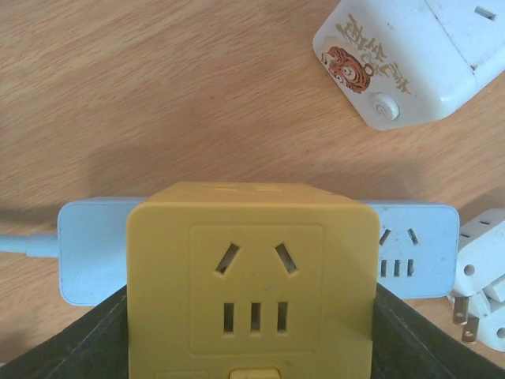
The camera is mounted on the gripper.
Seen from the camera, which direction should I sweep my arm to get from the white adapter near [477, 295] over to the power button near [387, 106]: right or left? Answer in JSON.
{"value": "left"}
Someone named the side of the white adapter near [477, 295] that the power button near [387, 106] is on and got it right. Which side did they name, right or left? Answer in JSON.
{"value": "left"}
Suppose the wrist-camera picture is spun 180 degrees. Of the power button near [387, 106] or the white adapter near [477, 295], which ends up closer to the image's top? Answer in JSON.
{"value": "the white adapter"}
